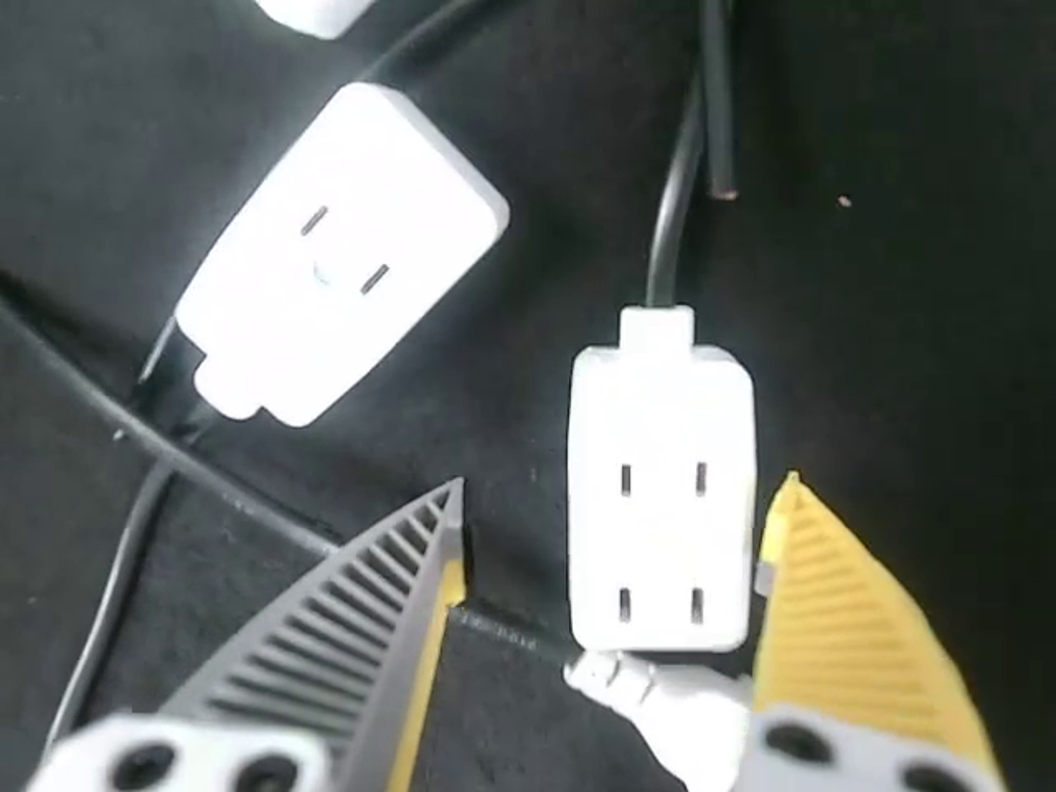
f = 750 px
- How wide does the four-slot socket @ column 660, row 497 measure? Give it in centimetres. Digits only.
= 2.8
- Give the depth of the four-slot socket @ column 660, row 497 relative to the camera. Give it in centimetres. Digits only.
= 11.5
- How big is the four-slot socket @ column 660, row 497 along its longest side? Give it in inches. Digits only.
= 2.2
